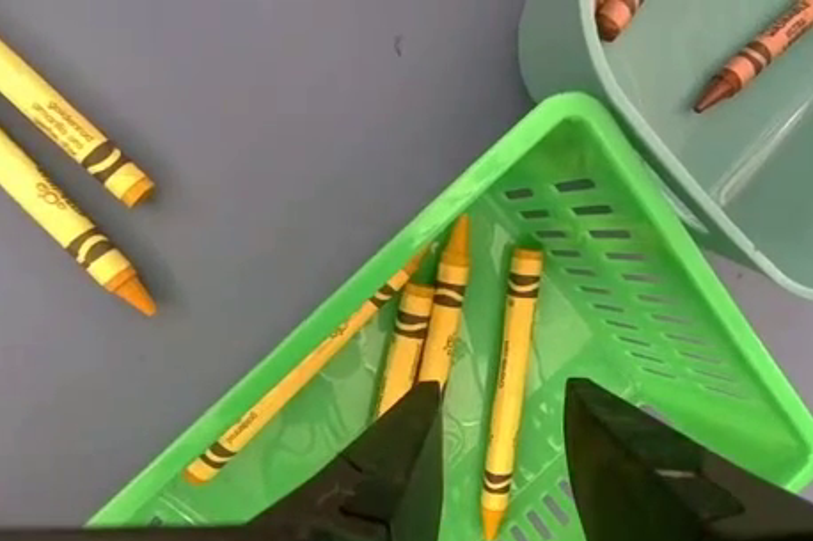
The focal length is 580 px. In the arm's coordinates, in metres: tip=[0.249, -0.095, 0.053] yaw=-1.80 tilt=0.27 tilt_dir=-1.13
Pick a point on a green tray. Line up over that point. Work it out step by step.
Green tray: pixel (643, 329)
Spot straight below the gripper: (447, 349)
Offset right in the image ~ 0.052 m
Offset up in the image ~ 0.006 m
Image right, in the arm's axes = (cos(yaw), sin(yaw)) = (cos(-1.80), sin(-1.80)) = (-0.227, -0.974)
Image up, in the arm's axes = (-sin(yaw), cos(yaw)) = (0.974, -0.227)
Move = offset right * image right + offset up * image up = 0.052 * (-0.227, -0.974) + 0.006 * (0.974, -0.227) = (-0.006, -0.052) m
Goal = tip + move = (0.249, -0.095) + (-0.006, -0.052) = (0.243, -0.147) m
Length of the move = sqrt((-0.006)**2 + (-0.052)**2) = 0.052 m
Lined up to begin with (within 0.02 m)? 0.052 >= 0.02, so no
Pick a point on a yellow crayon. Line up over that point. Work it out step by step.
Yellow crayon: pixel (50, 201)
Spot straight below the gripper: (447, 349)
Offset right in the image ~ -0.092 m
Offset up in the image ~ 0.039 m
Image right, in the arm's axes = (cos(yaw), sin(yaw)) = (cos(-1.80), sin(-1.80)) = (-0.227, -0.974)
Image up, in the arm's axes = (-sin(yaw), cos(yaw)) = (0.974, -0.227)
Move = offset right * image right + offset up * image up = -0.092 * (-0.227, -0.974) + 0.039 * (0.974, -0.227) = (0.059, 0.081) m
Goal = tip + move = (0.249, -0.095) + (0.059, 0.081) = (0.308, -0.014) m
Length of the move = sqrt(0.059**2 + 0.081**2) = 0.100 m
Lined up to begin with (within 0.02 m)? 0.100 >= 0.02, so no
